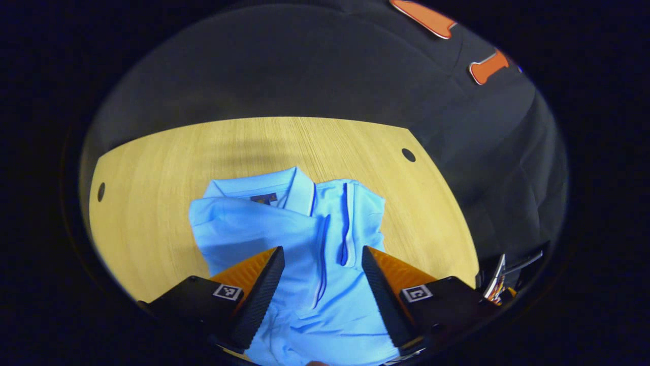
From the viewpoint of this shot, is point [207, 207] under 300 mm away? yes
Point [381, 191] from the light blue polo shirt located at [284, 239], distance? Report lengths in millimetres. 216 mm
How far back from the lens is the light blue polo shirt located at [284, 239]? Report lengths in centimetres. 20.2 cm
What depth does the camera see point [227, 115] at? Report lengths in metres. 0.276 m
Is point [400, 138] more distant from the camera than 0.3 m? yes
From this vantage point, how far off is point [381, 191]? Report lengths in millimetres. 317 mm
